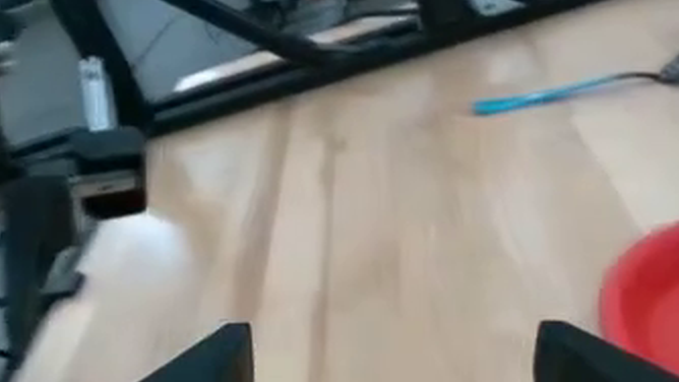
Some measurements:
**Question:** What's the z-distance of the spot at (112, 151) from the camera in cm? Round it. Format: JSON
**Answer:** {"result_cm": 30}

**Question:** If you measured from the camera, how much farther would the spot at (277, 336) be than the spot at (15, 216) in cm? Round it. Format: JSON
**Answer:** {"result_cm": 11}

**Question:** Would the spot at (503, 92) be more than 70 centimetres from the camera in this shot? Format: JSON
**Answer:** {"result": false}

**Question:** dist the spot at (15, 216) to the spot at (112, 151) in cm? Round it. Format: JSON
**Answer:** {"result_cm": 5}

**Question:** Measure the spot at (277, 336) to the spot at (503, 92), straight line. Give it in cm. Round it. Format: JSON
**Answer:** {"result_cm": 28}

**Question:** Say the depth of the spot at (377, 92). Give it in cm. Round it. Format: JSON
**Answer:** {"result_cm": 61}

**Question:** Looking at this photo, what's the depth of the spot at (342, 332) in cm? Round it. Format: JSON
**Answer:** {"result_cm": 36}

**Question:** What is the true 3D distance from the spot at (377, 92) to the spot at (342, 332) in cm? Round it. Format: JSON
**Answer:** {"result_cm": 30}

